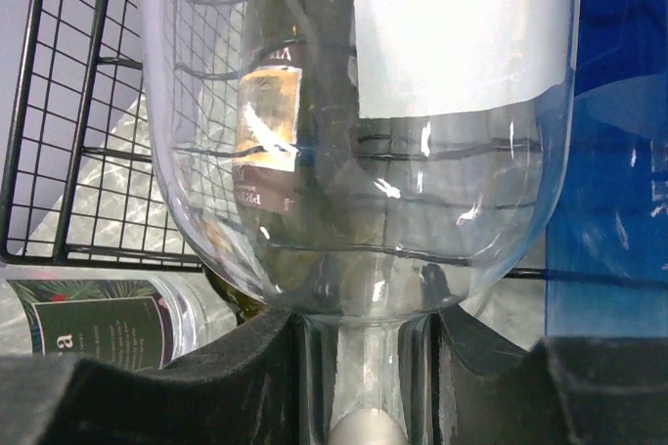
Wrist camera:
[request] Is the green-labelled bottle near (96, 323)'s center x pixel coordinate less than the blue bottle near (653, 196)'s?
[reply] Yes.
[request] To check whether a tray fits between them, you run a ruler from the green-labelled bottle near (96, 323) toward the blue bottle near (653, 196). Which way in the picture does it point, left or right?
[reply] Right.
